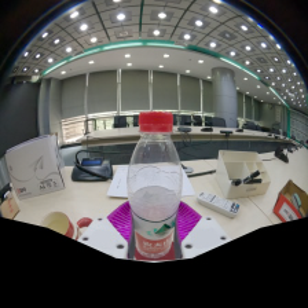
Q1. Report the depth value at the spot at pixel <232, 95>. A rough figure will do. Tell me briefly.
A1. 3.2 metres or so.

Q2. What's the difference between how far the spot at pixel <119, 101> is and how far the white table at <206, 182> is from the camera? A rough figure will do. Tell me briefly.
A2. The spot at pixel <119, 101> is 3.9 metres farther back.

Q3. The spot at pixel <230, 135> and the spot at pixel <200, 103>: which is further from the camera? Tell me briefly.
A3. I think the spot at pixel <200, 103>.

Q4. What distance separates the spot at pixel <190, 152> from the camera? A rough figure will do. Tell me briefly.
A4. Its depth is about 1.8 metres.

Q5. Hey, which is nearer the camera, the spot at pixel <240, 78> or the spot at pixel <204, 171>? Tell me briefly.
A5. The spot at pixel <204, 171> is nearer.

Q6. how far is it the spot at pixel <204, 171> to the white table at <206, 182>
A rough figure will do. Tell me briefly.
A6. It comes to 0.1 metres.

